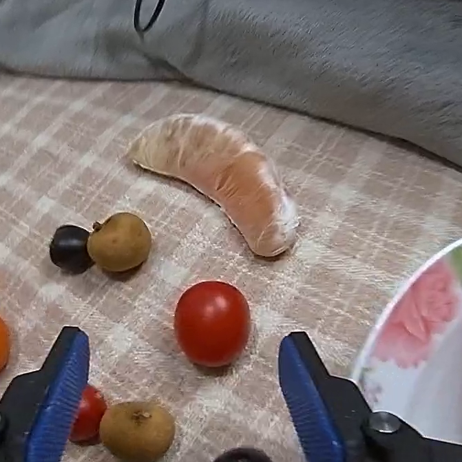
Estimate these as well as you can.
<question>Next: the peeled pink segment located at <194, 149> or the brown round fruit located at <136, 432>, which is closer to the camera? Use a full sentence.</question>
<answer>In the comparison between the peeled pink segment located at <194, 149> and the brown round fruit located at <136, 432>, the closer to the camera is the brown round fruit.</answer>
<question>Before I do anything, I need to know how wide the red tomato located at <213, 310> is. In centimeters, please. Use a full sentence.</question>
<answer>A grasp on the red tomato located at <213, 310> requires a jaw opening of about 2.9 cm.</answer>
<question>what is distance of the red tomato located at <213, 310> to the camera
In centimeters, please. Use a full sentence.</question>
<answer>Looking through the camera, the red tomato located at <213, 310> is about 15.3 cm away.</answer>
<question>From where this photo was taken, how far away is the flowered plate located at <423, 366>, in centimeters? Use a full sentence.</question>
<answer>From the viewpoint of this photo, the flowered plate located at <423, 366> is 12.8 cm away.</answer>
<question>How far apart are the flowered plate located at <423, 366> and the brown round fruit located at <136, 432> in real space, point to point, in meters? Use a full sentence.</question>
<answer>From the flowered plate located at <423, 366> to the brown round fruit located at <136, 432> it is 0.106 m.</answer>
